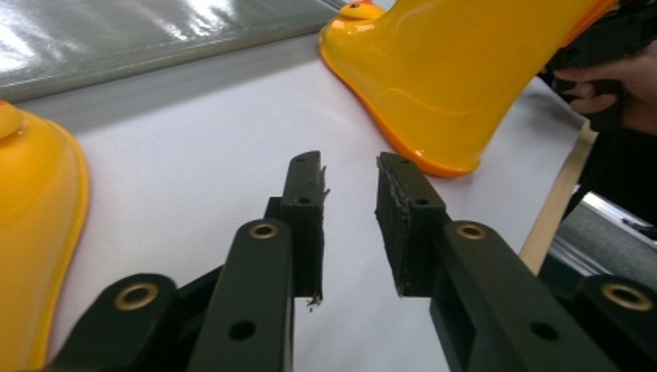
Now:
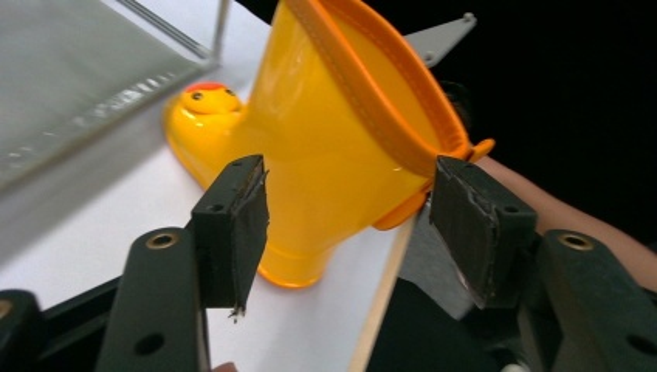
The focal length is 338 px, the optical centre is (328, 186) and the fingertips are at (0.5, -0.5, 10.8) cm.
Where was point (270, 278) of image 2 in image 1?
[426, 159]
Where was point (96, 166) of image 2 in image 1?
[260, 60]
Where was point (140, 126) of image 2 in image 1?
[297, 45]
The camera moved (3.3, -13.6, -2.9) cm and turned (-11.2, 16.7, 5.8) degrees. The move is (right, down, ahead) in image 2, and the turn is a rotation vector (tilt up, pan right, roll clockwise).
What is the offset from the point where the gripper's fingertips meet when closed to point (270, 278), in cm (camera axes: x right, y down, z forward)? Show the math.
Match in image 1: (426, 159)
Lens distortion: small
With the camera's turn undone = (426, 159) rotated by (11.2, -16.7, -5.8) degrees = (320, 88)
Parallax in y = 88 − 278 = -190 px
Pixels from centre = 88 − 186 = -98 px
Depth = (focal length × move down − pixels from centre × move ahead) ÷ parallax = (338 × (-13.6) − (-98) × (-2.9)) ÷ (-190) = (-4596.8 − 284.2) ÷ (-190) = -4881 ÷ (-190) = 25.7 cm
Right of the camera = (x − centre x) × depth ÷ focal length = (270 − 328) × 25.7 ÷ 338 = -4.4 cm
Down from the camera = (y − centre y) × depth ÷ focal length = (278 − 186) × 25.7 ÷ 338 = 7.0 cm
From the fingertips = (right, down, depth) − fingertips = (-4.4, 7.0, 25.7) − (0.5, -0.5, 10.8) = (-4.9, 7.5, 14.9) cm
Is that point where the fingertips would close? no
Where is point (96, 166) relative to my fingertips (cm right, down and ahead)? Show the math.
Match in image 1: (260, 60)
Lens distortion: small
With the camera's turn undone = (260, 60) rotated by (11.2, -16.7, -5.8) degrees = (113, -30)
Parallax in y = -30 − 166 = -196 px
Pixels from centre = -30 − 186 = -216 px
Depth = (focal length × move down − pixels from centre × move ahead) ÷ parallax = (338 × (-13.6) − (-216) × (-2.9)) ÷ (-196) = (-4596.8 − 626.4) ÷ (-196) = -5223.2 ÷ (-196) = 26.6 cm
Right of the camera ≈ -18.4 cm
Down from the camera ≈ -1.6 cm
From the fingertips = (right, down, depth) − fingertips = (-18.4, -1.6, 26.6) − (0.5, -0.5, 10.8) = (-18.9, -1.1, 15.8) cm
Is that point where the fingertips would close? no
